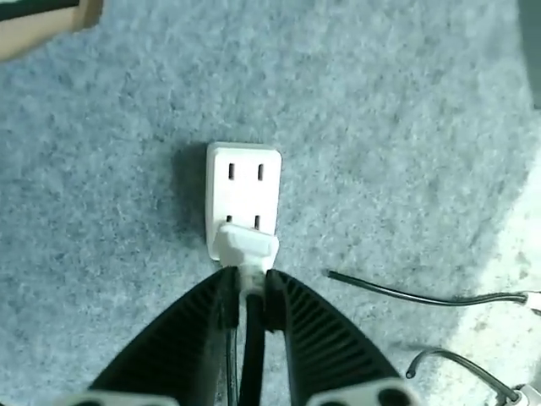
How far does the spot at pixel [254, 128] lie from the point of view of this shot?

Maybe 16.9 cm.

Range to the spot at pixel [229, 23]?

Close to 15.6 cm.

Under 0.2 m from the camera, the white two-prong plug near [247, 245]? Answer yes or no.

yes

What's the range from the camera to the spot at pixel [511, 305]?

23.8 cm, roughly.

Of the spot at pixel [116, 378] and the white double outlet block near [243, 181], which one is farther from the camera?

The white double outlet block near [243, 181], it's more distant.

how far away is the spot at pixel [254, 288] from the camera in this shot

The depth is 12.5 cm.

